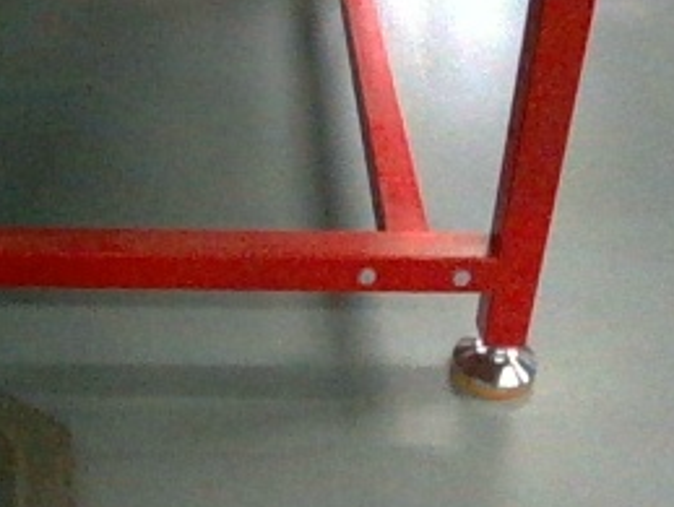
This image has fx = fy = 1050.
<question>Give me the depth of the spot at pixel (487, 443).
A. 91 centimetres
B. 60 centimetres</question>
<answer>A.</answer>
<question>How distant is the spot at pixel (14, 445) from the spot at pixel (342, 295)?
A. 9 centimetres
B. 19 centimetres
C. 38 centimetres</question>
<answer>C.</answer>
<question>Can you tell how far the spot at pixel (365, 263) is from the camera?
A. 88 centimetres
B. 49 centimetres</question>
<answer>A.</answer>
<question>Could you tell me how far apart the spot at pixel (290, 146) and the spot at pixel (16, 495) really are?
A. 136 centimetres
B. 66 centimetres</question>
<answer>B.</answer>
<question>Give the depth of the spot at pixel (508, 393) relative to the camera.
A. 41 centimetres
B. 62 centimetres
C. 95 centimetres</question>
<answer>C.</answer>
<question>From where this photo was taken, how far away is the spot at pixel (342, 295)?
A. 25 centimetres
B. 52 centimetres
C. 12 centimetres
D. 107 centimetres</question>
<answer>D.</answer>
